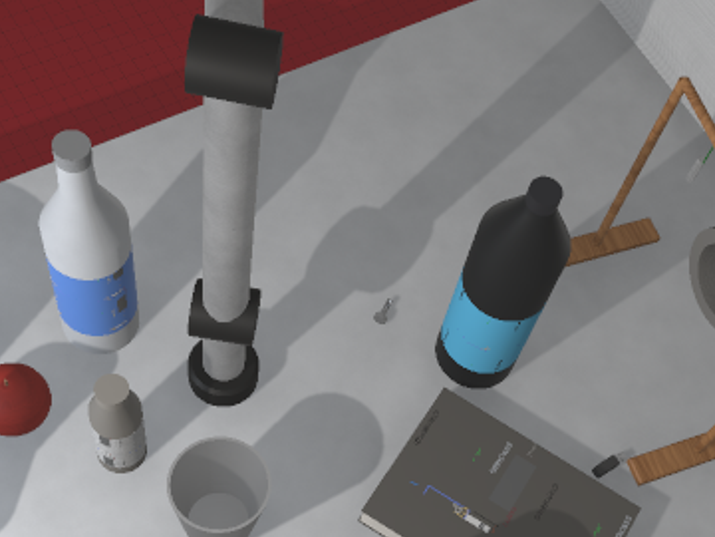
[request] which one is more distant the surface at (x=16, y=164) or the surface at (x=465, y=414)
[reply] The surface at (x=16, y=164)
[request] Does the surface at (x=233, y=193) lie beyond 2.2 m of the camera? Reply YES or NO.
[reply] NO
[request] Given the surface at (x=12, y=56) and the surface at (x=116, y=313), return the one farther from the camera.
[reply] The surface at (x=12, y=56)
